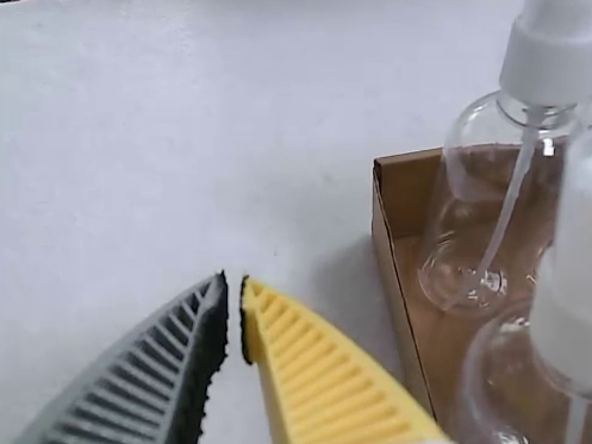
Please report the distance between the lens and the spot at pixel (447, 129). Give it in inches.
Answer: The spot at pixel (447, 129) sits about 11.6 inches away.
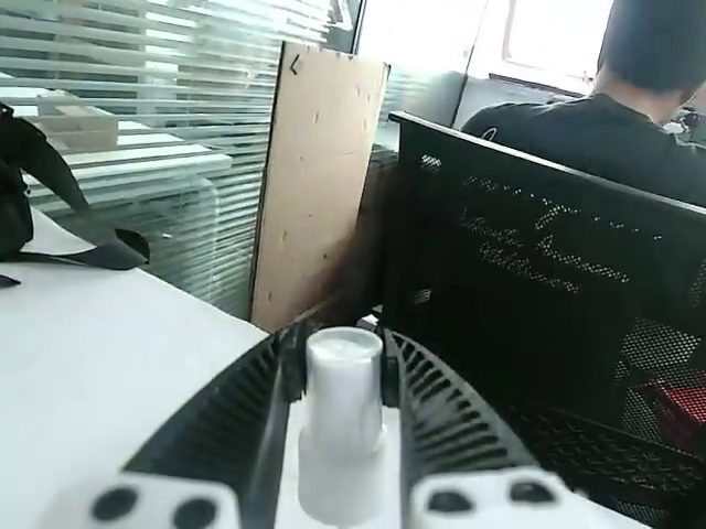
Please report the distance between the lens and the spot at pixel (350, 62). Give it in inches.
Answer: The spot at pixel (350, 62) sits about 44.3 inches away.
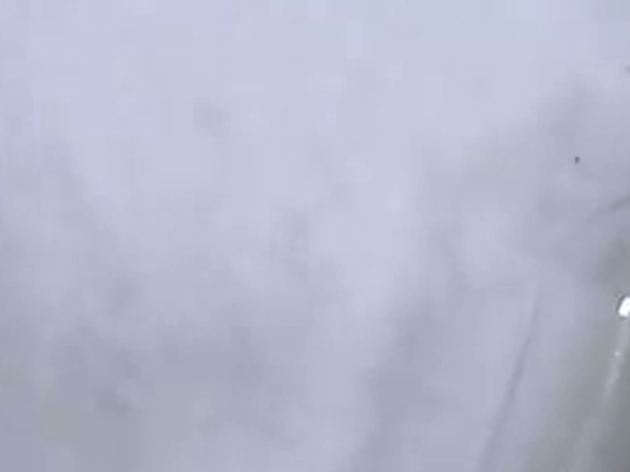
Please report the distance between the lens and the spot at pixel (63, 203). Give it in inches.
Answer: The spot at pixel (63, 203) sits about 7.3 inches away.
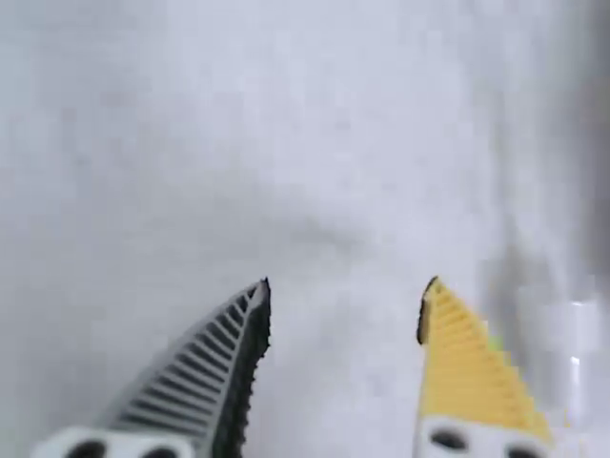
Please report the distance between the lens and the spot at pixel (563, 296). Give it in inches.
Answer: The spot at pixel (563, 296) sits about 5.8 inches away.
